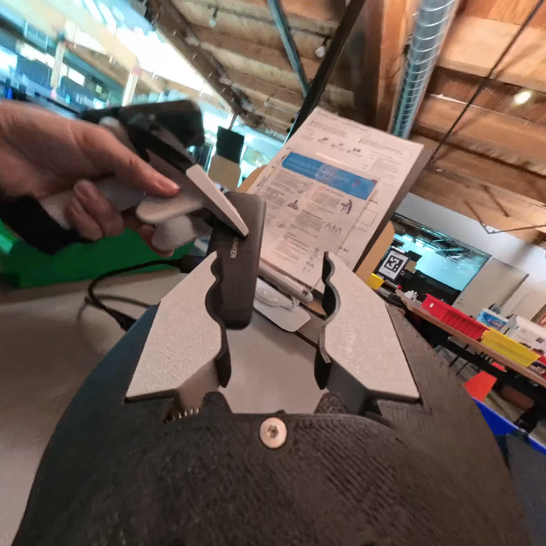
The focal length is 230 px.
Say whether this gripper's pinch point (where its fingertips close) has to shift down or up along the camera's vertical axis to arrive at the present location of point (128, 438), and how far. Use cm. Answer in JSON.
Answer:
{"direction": "down", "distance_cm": 5.2}

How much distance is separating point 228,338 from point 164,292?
13.7 centimetres

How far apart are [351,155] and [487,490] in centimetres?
58.7

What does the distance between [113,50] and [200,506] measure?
7.409 metres

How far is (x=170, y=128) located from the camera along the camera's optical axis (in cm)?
23.4

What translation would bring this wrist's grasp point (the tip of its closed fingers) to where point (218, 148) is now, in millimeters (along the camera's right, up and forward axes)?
(-465, 1055, 1812)

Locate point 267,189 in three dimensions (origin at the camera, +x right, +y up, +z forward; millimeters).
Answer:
(-12, 186, 510)

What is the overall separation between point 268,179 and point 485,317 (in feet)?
7.329

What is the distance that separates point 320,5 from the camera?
282.5 cm

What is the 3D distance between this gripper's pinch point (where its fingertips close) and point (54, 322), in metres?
0.257

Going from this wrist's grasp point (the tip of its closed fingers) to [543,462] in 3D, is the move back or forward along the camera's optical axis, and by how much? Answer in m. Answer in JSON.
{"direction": "forward", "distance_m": 0.045}

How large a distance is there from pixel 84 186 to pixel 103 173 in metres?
0.023

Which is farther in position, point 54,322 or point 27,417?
point 54,322

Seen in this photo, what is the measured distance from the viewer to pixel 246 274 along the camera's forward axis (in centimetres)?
16.5

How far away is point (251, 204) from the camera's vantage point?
19.6cm

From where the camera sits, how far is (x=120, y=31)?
14.774ft

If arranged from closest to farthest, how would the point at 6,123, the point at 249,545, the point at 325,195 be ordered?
the point at 249,545 < the point at 6,123 < the point at 325,195

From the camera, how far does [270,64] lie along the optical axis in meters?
4.312

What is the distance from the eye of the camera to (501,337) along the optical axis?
1416 mm

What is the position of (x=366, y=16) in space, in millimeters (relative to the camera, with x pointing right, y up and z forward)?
(855, 2344, 2090)

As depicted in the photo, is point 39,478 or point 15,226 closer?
point 39,478

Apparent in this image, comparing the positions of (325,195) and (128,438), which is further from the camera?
(325,195)

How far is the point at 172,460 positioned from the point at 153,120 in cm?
20.9

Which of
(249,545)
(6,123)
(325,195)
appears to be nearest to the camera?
(249,545)

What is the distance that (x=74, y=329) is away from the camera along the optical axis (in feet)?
0.807

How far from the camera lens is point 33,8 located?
4.041 meters

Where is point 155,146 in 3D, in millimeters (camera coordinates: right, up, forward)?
(-88, 95, 171)
